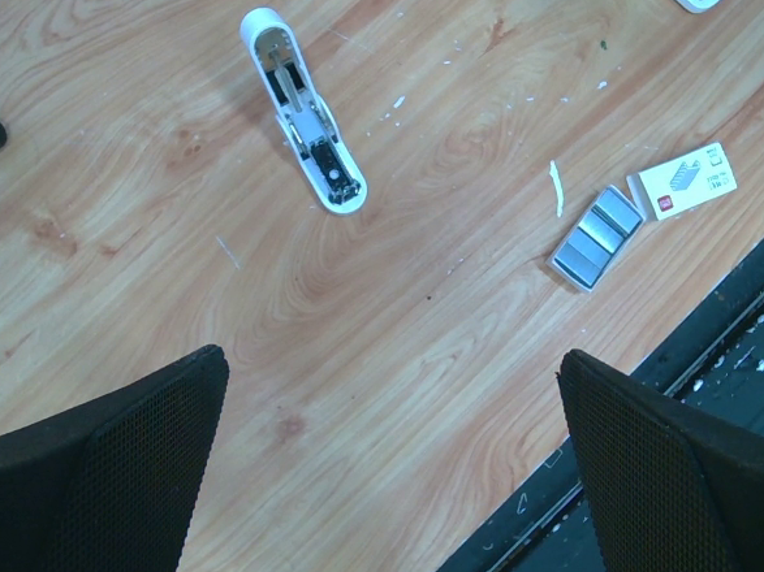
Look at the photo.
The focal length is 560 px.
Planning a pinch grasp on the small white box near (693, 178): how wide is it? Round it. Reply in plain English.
I'd say 0.03 m.

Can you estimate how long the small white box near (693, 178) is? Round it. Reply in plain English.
0.06 m or so.

